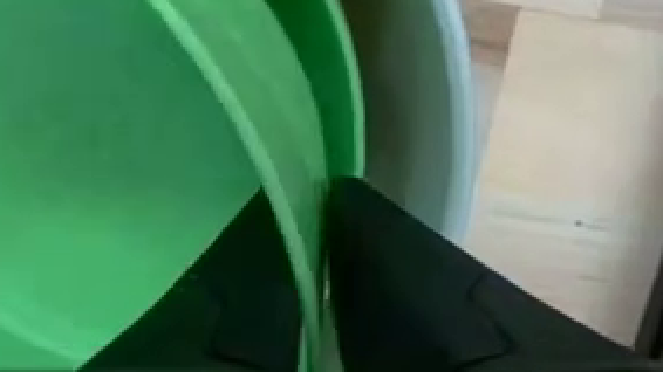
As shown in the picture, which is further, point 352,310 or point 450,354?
point 352,310

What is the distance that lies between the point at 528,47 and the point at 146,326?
0.14 metres

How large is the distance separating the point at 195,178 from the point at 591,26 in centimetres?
10.0

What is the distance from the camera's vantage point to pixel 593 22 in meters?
0.18

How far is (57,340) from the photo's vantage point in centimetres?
14.7

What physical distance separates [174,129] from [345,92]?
34mm

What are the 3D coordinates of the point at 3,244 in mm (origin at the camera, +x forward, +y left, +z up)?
(146, 64, -12)

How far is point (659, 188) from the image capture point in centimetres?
19.2

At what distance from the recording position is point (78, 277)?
146 mm

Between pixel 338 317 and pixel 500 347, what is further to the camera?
pixel 338 317

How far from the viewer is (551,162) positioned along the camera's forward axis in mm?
191

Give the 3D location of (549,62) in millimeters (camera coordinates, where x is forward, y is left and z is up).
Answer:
(181, -50, 29)

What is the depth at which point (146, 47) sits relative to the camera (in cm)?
13.2

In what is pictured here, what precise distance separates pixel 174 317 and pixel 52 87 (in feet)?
0.28

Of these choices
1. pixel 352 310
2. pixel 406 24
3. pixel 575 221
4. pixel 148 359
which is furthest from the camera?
pixel 575 221

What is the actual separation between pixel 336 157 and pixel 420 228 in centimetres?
3.9

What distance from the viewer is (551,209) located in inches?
7.67

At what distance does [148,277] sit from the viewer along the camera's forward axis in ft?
0.47

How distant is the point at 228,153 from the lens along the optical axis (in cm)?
13.6

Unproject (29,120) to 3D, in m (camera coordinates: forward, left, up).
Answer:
(0.139, 0.057, 0.012)

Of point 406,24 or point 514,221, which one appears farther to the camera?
point 514,221

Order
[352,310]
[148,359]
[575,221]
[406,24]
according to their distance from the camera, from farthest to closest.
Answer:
[575,221] > [406,24] > [352,310] > [148,359]

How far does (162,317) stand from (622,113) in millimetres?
147
